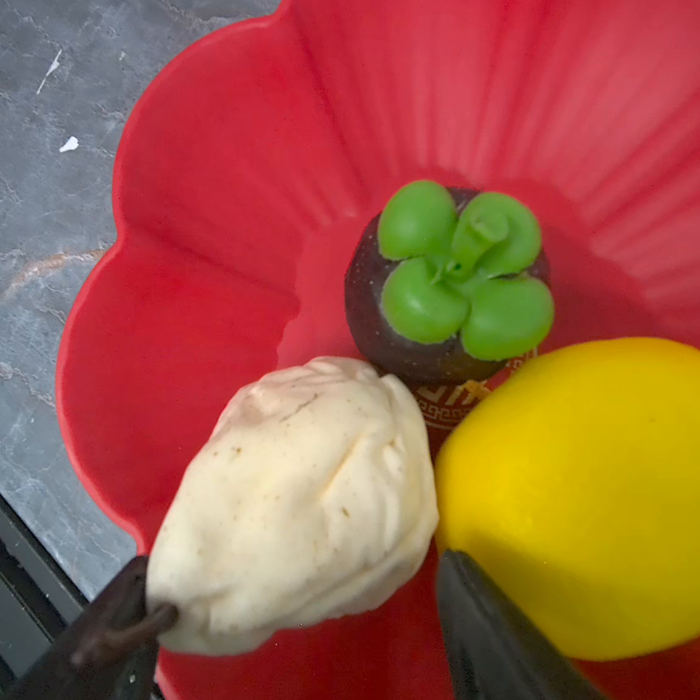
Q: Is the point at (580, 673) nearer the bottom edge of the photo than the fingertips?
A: Yep.
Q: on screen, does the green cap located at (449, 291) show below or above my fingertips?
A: Above.
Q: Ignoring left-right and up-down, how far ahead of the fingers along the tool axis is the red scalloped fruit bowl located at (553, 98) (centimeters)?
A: 10.8 cm.
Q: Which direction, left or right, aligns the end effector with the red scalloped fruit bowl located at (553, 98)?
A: Right.
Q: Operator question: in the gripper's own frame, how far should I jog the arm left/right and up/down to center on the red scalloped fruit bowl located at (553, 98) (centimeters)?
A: Right 9.5 cm, up 9.2 cm.
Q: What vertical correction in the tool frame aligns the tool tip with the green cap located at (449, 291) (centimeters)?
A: Up 5.0 cm.
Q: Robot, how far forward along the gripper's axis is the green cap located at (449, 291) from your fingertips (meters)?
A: 0.035 m.
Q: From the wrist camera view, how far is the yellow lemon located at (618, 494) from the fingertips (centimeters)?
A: 7.4 cm.
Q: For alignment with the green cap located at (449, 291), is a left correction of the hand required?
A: Nope.
